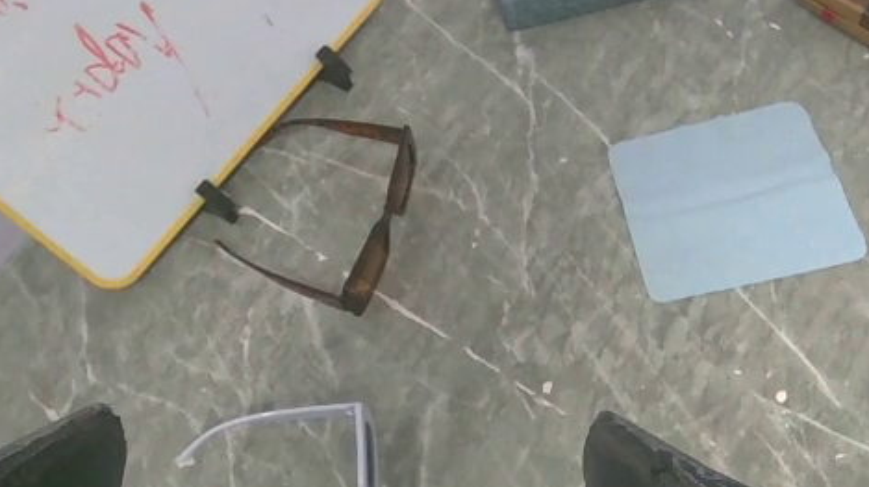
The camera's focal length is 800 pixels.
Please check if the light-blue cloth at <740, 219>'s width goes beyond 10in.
No.
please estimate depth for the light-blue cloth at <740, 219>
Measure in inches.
21.3
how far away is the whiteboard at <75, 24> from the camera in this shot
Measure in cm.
57.2
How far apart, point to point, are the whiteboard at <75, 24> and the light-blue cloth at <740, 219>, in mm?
487
